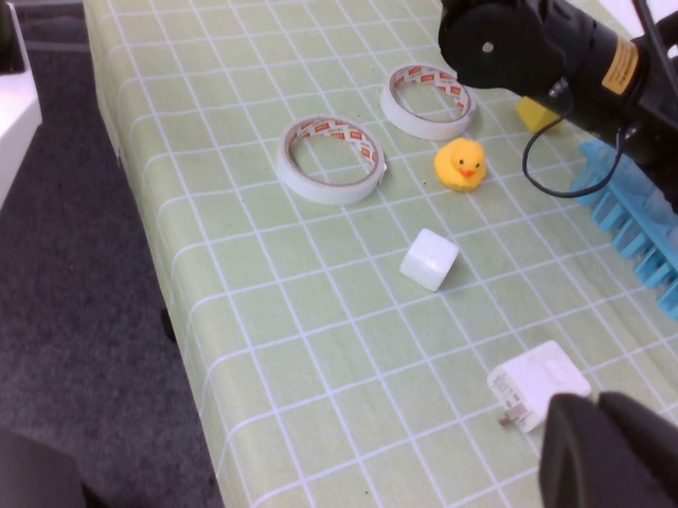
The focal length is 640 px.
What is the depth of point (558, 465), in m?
0.104
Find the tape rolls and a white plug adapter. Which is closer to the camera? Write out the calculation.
Tape rolls: pixel (329, 159), depth ≈ 57.9 cm
White plug adapter: pixel (535, 385), depth ≈ 45.0 cm
Compare the depths: 45.0 < 57.9
Closer to the camera: white plug adapter
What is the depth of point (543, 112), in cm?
62.5
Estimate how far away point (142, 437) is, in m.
1.172
